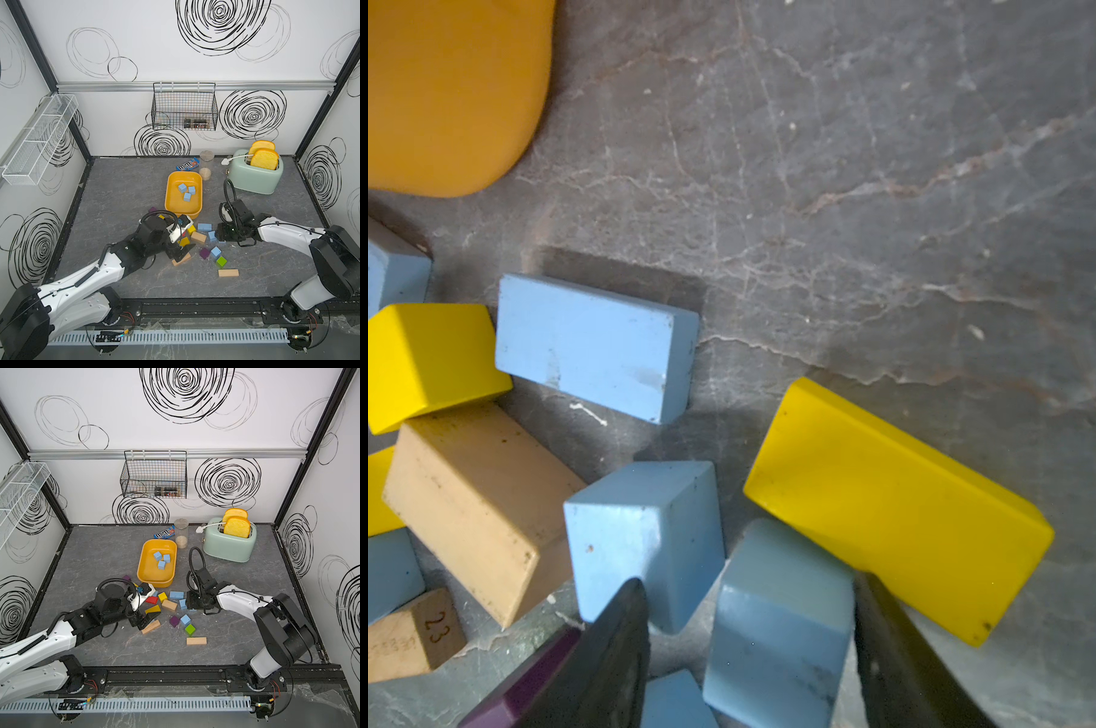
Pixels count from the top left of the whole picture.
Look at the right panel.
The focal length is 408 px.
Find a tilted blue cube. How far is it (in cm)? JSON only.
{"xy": [780, 630], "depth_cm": 8.6}
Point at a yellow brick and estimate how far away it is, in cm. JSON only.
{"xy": [893, 504], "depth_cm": 9.0}
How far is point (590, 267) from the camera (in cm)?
12.8
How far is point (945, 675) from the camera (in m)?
0.065
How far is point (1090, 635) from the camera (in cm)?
9.3
